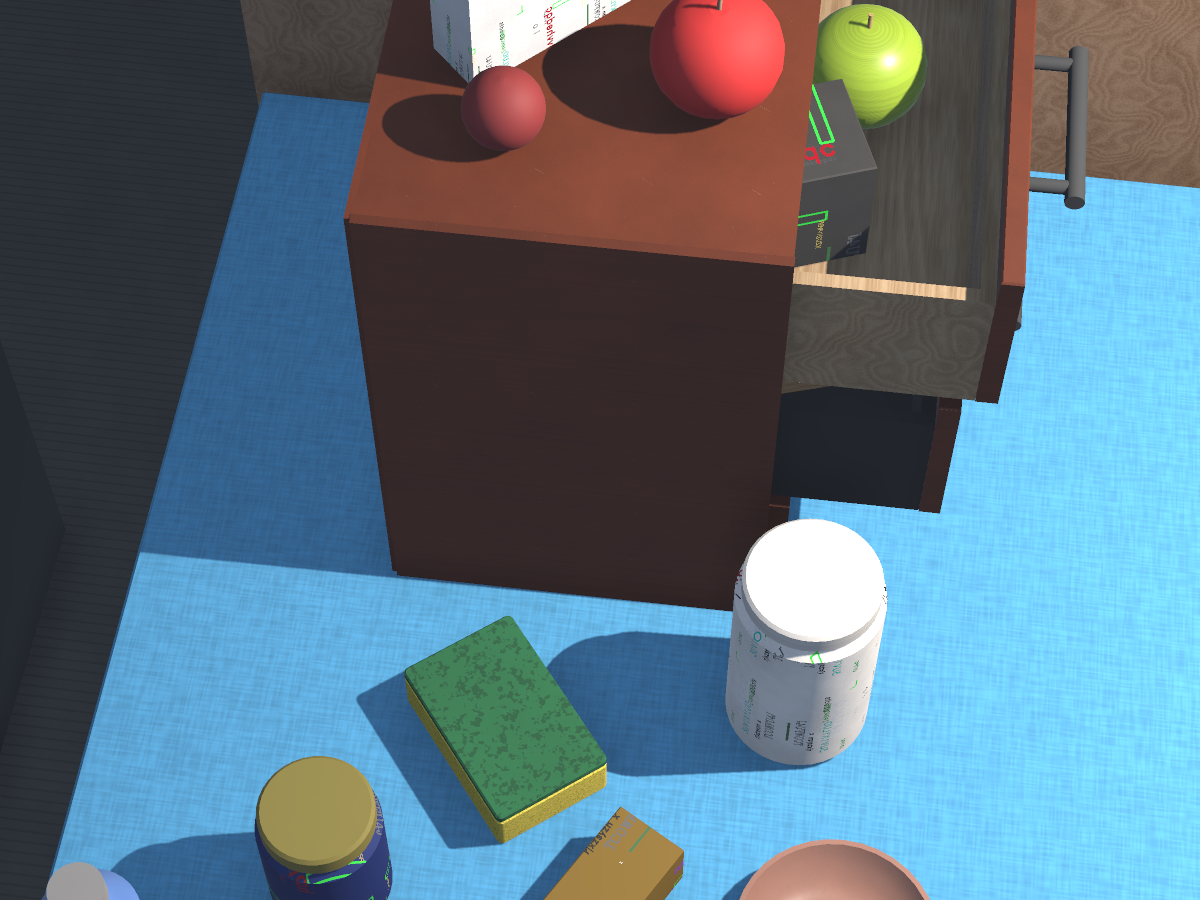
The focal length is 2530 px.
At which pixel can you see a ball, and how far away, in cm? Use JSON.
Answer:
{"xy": [503, 108], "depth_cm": 125.1}

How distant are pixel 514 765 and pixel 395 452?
0.626 ft

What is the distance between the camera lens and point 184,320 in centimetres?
248.0

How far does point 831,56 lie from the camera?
1.393 m

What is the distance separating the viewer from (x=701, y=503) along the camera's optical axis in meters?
1.439

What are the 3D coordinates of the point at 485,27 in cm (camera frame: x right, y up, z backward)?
(-5.8, 21.3, -127.5)

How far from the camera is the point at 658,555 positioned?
4.898ft

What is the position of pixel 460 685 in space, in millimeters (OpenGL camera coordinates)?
(-81, -137, -1470)

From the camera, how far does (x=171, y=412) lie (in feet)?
7.942

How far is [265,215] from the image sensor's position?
1.705m

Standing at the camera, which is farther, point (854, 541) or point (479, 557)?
point (479, 557)

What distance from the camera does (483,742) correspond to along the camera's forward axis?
57.09 inches

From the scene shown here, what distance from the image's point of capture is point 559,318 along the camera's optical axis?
51.39 inches

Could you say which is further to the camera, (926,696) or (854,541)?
(926,696)

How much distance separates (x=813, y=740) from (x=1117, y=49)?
1.681 ft

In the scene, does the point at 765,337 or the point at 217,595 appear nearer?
the point at 765,337

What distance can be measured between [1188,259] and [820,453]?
16.22 inches

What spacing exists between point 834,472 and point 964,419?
226mm
